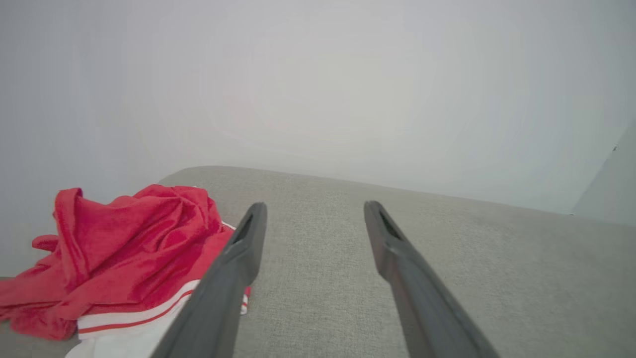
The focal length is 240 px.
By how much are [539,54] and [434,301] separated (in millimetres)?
693

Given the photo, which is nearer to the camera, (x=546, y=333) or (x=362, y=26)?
(x=546, y=333)

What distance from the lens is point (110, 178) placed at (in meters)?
0.693

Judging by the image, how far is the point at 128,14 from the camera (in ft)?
1.621

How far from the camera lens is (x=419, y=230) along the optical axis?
0.337 m

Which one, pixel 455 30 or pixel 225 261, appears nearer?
pixel 225 261

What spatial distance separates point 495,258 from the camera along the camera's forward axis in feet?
0.960

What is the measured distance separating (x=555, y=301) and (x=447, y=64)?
0.461m

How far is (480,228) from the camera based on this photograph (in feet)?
1.129

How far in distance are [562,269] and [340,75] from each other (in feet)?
1.594

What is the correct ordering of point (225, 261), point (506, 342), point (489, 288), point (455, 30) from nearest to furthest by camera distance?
point (225, 261) < point (506, 342) < point (489, 288) < point (455, 30)

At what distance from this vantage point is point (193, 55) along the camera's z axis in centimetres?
52.8

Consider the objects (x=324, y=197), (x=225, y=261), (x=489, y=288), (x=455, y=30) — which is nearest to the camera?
(x=225, y=261)

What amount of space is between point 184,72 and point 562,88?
2.838 feet

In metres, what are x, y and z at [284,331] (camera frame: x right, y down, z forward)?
(-0.030, 0.145, 0.218)

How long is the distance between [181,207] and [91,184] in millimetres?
638

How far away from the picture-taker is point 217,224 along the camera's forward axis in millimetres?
302

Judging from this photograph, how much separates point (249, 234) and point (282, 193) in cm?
33.8

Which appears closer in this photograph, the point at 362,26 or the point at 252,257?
the point at 252,257

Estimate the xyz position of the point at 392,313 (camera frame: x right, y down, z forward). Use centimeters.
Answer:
(7.4, 13.8, 23.4)

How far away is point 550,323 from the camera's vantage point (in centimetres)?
22.4

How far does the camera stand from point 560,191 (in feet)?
2.121

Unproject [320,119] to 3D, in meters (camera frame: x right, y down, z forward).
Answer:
(0.007, -0.126, 0.580)
